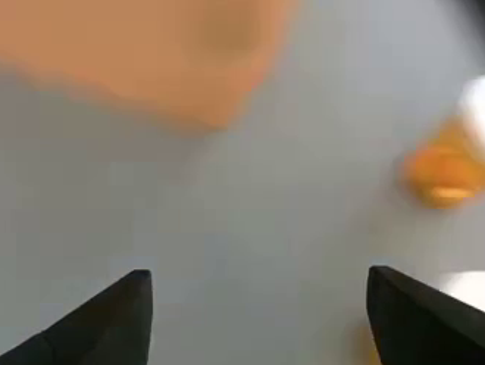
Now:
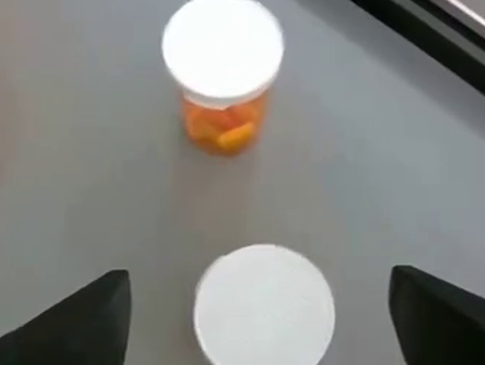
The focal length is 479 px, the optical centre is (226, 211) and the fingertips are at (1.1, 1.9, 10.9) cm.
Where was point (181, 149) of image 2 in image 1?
[383, 191]
